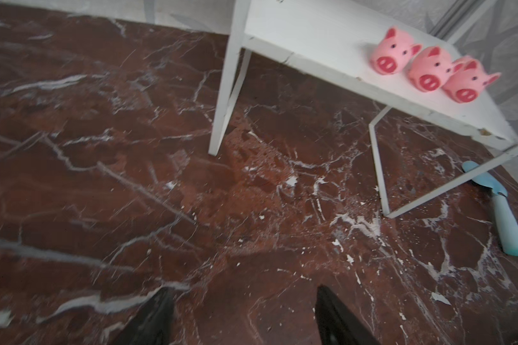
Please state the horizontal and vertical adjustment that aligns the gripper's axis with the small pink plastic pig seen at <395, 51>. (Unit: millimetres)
It's 137 mm to the right and 96 mm up.
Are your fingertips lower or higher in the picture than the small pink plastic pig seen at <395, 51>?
The fingertips are lower in the picture.
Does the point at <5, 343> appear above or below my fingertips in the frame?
The point at <5, 343> appears below the fingertips in the frame.
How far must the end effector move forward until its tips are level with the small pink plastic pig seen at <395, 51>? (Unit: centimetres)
Roughly 15.5 cm.
